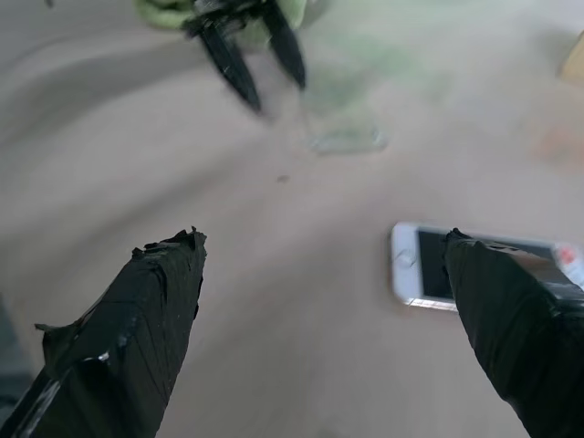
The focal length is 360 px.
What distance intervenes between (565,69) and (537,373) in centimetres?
36.1

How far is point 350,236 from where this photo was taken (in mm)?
210

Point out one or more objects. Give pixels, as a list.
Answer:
- white smartphone (430, 269)
- beige table (301, 265)

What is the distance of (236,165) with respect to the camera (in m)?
0.243

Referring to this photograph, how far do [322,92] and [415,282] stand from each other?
18.2 cm

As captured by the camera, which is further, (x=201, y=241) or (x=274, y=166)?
(x=274, y=166)

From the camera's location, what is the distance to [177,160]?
0.244 m

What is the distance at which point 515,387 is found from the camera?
70mm

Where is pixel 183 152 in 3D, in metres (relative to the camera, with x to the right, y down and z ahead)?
(-0.072, -0.046, 0.248)

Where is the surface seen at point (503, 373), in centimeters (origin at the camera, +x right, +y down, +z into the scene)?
(4.5, 3.2, 7.4)

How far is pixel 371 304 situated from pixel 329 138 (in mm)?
132

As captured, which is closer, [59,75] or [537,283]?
[537,283]

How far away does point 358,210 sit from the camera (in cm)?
22.3

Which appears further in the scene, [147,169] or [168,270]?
[147,169]

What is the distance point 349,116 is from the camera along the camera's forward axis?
0.283 metres

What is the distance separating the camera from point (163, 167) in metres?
0.240

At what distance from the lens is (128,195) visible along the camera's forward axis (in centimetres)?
22.4

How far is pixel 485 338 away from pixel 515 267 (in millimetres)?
19
